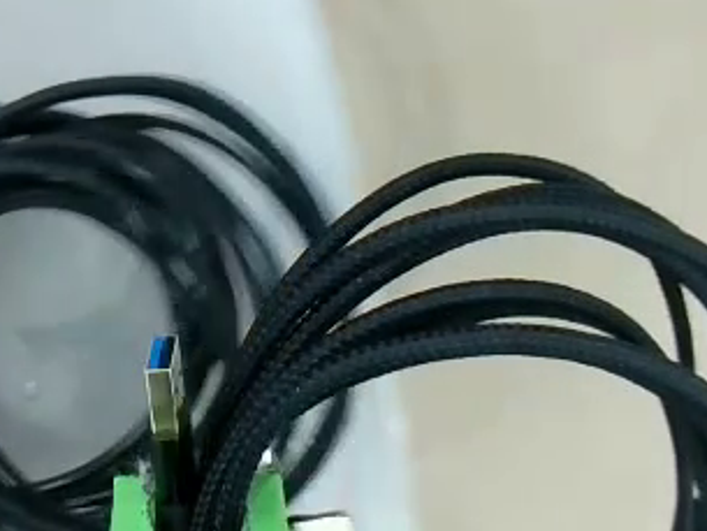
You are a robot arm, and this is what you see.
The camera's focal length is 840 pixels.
**Question:** distance from camera to the blue-tipped USB plug seen at (168,395)? In mm, please. Answer in JSON.
**Answer:** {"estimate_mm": 141}

**Question:** Which sits further from the lens, the spot at (309,230) or the spot at (571,149)? Answer in JSON.
**Answer:** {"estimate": "spot at (571,149)"}

**Question:** What's the depth of the spot at (31,135) in this frame? In mm, please. Answer in JSON.
**Answer:** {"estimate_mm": 232}

**Question:** does the spot at (86,19) sit closer to the lens than the spot at (460,441) does
Answer in JSON.
**Answer:** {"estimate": true}

